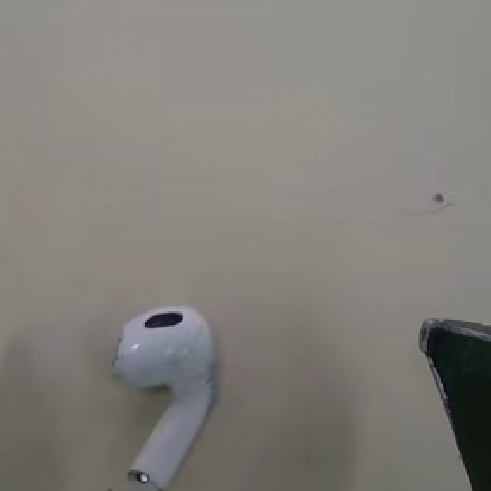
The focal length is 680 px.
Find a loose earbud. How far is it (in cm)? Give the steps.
Pixel: (163, 370)
Edges: (158, 308), (180, 465)
Span in pixels = √((180 − 158)² + (465 − 308)²) = 159 px
Real span ≈ 2.7 cm
Distance = focal length × real span ÷ span in pixels = 680 × 2.7 ÷ 159 = 11.5 cm
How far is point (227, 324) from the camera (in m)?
0.118
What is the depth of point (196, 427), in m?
0.108
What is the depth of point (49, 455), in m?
0.105
